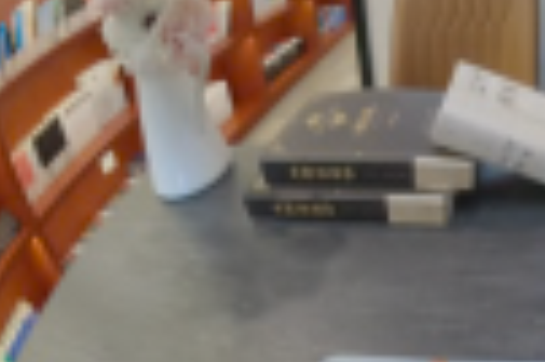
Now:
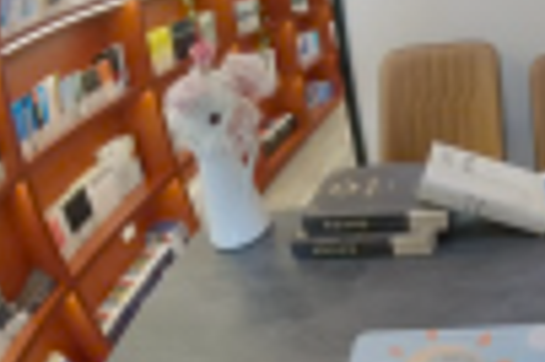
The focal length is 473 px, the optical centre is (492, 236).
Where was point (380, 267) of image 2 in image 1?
[368, 240]
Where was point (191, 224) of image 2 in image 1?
hidden
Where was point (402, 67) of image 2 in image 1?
out of view
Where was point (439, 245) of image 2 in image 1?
[457, 213]
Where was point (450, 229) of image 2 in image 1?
[475, 189]
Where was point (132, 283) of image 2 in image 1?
[108, 220]
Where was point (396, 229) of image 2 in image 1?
[395, 184]
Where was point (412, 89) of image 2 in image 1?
[433, 7]
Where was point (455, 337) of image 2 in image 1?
out of view
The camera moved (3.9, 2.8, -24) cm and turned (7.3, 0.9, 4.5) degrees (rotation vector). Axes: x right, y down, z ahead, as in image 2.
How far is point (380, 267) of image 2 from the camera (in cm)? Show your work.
In image 1: (368, 240)
Lens distortion: small
Corrected for the turn = (368, 240) rotated by (-7.3, -0.9, -4.5) degrees = (362, 311)
Disparity in y = 311 - 267 = 44 px
Pixels from centre = 311 - 236 = 75 px
Depth = (focal length × move down - pixels from centre × move ahead) / disparity = (473 × 2.8 - 75 × (-24)) / 44 = (1324.4 - (-1800)) / 44 = 3124.4 / 44 = 71.0 cm
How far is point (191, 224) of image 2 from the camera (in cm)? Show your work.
In image 1: hidden, so can't triangulate
Depth by eye ≈ 196.4 cm
